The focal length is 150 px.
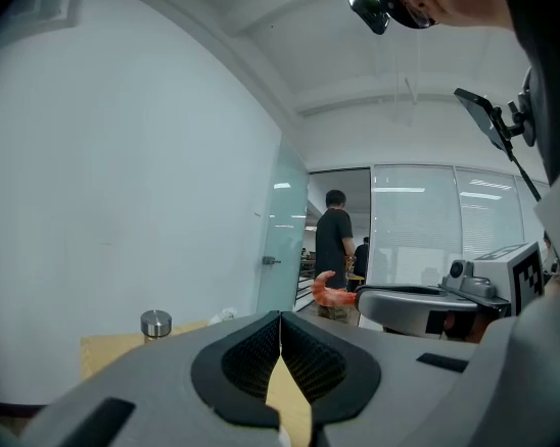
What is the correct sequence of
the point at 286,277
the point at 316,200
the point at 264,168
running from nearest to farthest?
the point at 264,168 → the point at 286,277 → the point at 316,200

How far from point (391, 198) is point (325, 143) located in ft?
4.124

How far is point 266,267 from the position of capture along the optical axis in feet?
4.495

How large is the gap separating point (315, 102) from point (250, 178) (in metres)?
1.838

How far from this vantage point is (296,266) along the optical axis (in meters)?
1.895

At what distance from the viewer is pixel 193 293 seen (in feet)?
2.669

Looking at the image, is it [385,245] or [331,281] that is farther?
[385,245]

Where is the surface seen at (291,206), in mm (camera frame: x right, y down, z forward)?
(137, -198, 1793)

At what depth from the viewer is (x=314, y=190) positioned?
108.88 inches

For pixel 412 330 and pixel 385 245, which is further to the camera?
pixel 385 245

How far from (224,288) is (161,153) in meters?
0.936

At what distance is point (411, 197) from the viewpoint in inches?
58.19

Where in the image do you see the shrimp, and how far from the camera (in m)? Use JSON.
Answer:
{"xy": [332, 293], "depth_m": 0.148}

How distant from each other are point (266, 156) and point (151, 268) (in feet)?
4.250

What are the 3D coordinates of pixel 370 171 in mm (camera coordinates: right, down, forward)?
(1149, -677, 1780)

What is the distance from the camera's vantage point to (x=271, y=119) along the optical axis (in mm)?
1508

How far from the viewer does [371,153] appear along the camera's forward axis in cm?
180.8

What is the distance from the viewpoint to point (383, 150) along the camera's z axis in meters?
1.729
